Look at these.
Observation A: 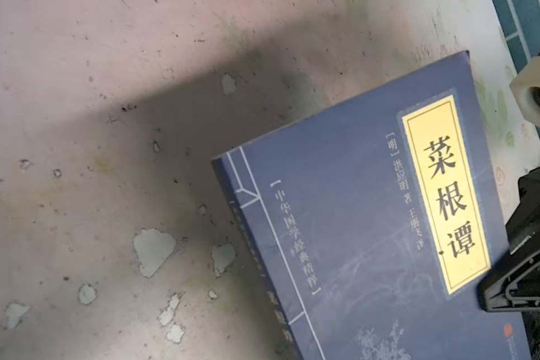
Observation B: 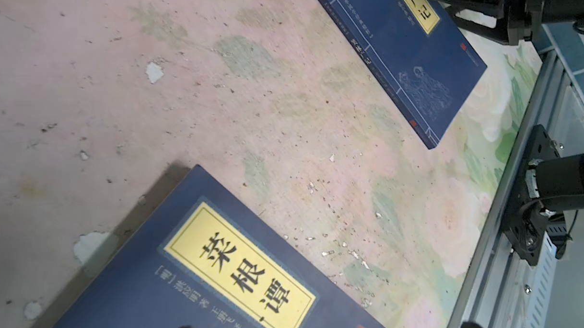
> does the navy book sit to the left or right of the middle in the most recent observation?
right
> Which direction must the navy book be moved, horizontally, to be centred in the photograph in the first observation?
left
